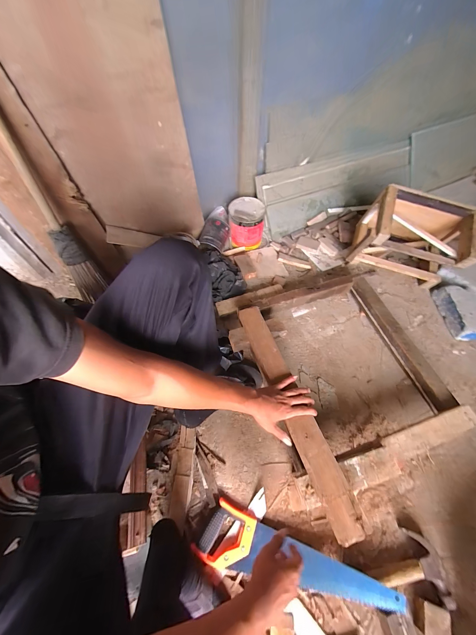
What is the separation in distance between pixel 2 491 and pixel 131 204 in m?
0.82

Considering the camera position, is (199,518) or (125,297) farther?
(199,518)

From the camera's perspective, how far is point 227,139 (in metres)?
0.98

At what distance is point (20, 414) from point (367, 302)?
94.3 centimetres

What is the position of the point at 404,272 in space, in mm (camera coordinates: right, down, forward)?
(667, -179, 930)

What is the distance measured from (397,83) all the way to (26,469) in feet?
5.74

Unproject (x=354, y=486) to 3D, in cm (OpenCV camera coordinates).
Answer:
(25.2, 36.7, 50.3)

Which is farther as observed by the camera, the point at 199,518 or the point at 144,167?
the point at 144,167

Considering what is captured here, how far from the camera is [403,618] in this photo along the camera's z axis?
18.10 inches

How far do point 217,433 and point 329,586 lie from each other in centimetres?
38.5

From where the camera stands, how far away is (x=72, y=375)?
274mm

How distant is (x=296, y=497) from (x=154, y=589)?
0.34 metres

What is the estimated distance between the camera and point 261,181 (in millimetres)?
962

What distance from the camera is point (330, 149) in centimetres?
106.8

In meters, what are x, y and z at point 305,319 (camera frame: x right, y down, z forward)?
(0.249, 0.008, 0.858)

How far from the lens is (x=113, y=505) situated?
12.57 inches

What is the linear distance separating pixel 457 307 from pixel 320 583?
90.1 centimetres

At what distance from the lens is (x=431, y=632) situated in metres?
0.45

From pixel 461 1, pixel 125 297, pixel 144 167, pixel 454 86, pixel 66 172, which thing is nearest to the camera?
pixel 125 297

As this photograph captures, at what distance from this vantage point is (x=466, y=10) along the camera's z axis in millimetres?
931

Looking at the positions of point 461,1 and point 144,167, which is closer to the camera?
point 144,167

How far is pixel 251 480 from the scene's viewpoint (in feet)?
1.98

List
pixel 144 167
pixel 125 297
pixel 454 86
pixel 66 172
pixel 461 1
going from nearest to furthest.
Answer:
pixel 125 297 < pixel 66 172 < pixel 144 167 < pixel 461 1 < pixel 454 86
